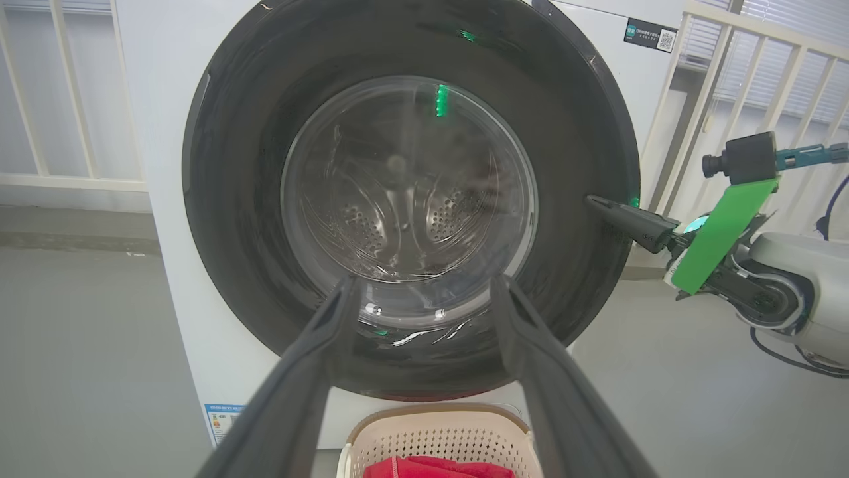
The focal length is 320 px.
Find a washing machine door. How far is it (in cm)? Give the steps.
Pixel: (570, 165)
Edges: (185, 200), (638, 200)
Apparent size = 638 - 185 = 453 px
Real size ~ 49.6 cm
Depth = focal length * real size / apparent size = 320 * 49.6 / 453 = 35.0 cm
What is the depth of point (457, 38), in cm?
30.6
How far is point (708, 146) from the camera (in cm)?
142.6
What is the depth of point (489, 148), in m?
0.40
